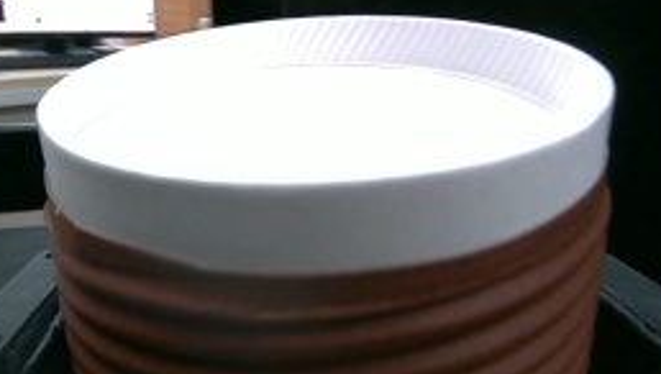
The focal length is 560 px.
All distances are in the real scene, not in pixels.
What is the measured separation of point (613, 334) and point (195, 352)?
0.058 meters

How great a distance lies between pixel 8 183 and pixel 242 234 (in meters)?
0.966

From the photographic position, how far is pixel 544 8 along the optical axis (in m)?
1.122

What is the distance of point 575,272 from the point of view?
2.52 inches

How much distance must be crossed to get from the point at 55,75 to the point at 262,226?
1.568 m

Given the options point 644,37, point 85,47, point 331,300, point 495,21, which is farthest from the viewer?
point 85,47

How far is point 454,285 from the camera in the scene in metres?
0.054

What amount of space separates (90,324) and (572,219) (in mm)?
53

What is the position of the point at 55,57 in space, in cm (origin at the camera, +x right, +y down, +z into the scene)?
(-80.7, -38.1, 157.2)

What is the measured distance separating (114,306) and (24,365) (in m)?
0.020

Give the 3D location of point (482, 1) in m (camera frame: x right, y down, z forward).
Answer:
(0.300, -0.371, 1.200)

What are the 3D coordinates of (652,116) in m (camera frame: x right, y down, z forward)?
(0.538, -0.116, 1.027)

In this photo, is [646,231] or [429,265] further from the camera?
[646,231]

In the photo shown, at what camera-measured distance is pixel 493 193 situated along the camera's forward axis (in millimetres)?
53

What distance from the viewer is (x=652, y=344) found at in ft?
0.241

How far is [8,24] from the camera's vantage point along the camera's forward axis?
157.3 centimetres

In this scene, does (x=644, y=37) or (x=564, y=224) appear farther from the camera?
(x=644, y=37)

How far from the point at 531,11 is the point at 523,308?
3.896 feet

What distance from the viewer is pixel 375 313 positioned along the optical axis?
0.169 ft

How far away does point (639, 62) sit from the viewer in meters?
1.032

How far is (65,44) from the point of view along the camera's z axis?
171.7cm

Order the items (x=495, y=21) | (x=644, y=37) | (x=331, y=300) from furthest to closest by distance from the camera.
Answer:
(x=495, y=21), (x=644, y=37), (x=331, y=300)

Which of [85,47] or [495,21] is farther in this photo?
[85,47]
